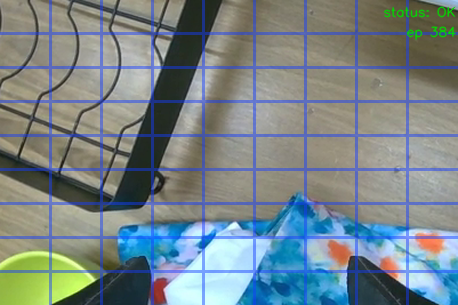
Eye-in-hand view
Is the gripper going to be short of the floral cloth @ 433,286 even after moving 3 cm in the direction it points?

Yes

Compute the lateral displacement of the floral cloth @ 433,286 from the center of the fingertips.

11.4 cm right

